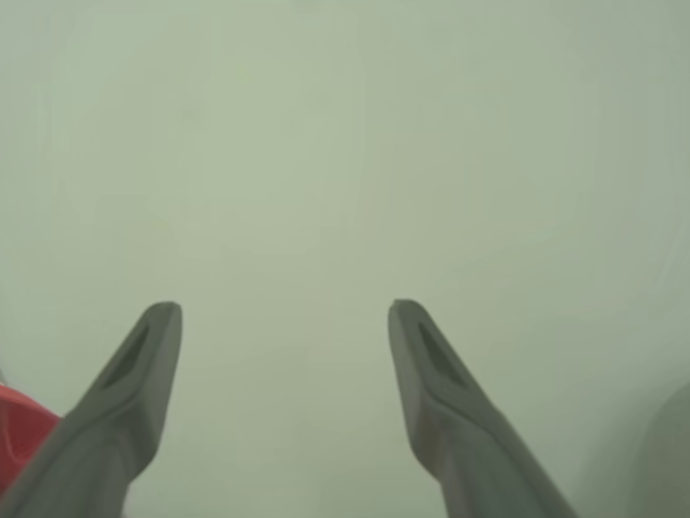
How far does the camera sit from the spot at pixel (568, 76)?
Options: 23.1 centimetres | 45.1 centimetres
45.1 centimetres
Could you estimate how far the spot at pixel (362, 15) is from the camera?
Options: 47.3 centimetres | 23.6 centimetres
47.3 centimetres
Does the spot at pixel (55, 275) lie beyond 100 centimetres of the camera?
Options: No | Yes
No
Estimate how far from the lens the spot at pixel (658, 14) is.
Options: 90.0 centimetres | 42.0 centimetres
42.0 centimetres
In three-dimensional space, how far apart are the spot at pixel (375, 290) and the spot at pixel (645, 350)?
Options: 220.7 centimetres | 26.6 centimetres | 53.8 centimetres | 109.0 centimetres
26.6 centimetres
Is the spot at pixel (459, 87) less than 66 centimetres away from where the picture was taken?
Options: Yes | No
Yes
